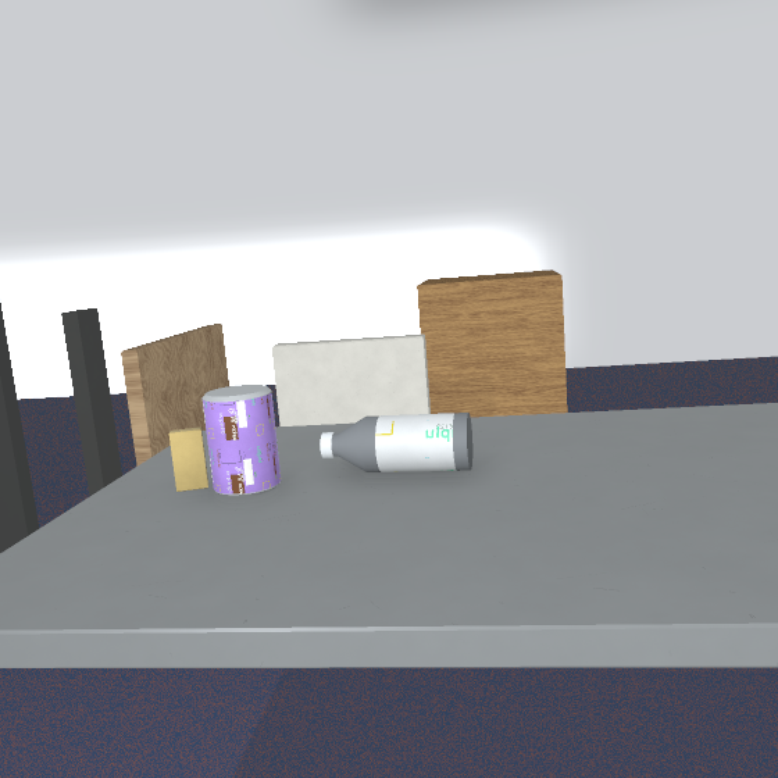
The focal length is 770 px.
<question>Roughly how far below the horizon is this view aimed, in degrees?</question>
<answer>roughly 10 degrees</answer>
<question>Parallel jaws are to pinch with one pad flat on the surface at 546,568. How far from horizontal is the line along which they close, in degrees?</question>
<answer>roughly 90 degrees</answer>
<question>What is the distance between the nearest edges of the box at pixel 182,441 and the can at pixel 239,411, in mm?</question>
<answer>roughly 11 millimeters</answer>
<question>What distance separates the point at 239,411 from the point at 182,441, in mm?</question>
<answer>roughly 94 millimeters</answer>
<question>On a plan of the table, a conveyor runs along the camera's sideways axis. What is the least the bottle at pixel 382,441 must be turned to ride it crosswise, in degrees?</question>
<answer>roughly 78 degrees</answer>
